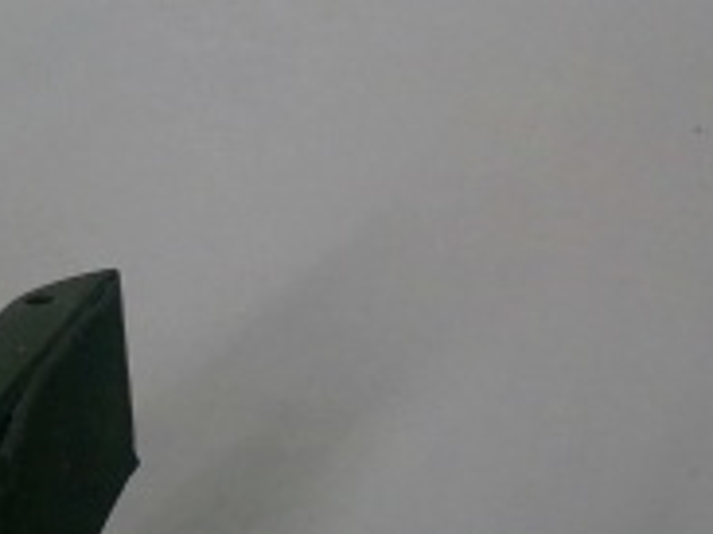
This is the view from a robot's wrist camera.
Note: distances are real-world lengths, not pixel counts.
point-to-point distance the point at <188, 290>–the point at <364, 298>: 1.4 inches
the point at <185, 380> depth: 6.2 inches
3D distance between the point at <185, 380> and the point at <582, 508>: 3.3 inches
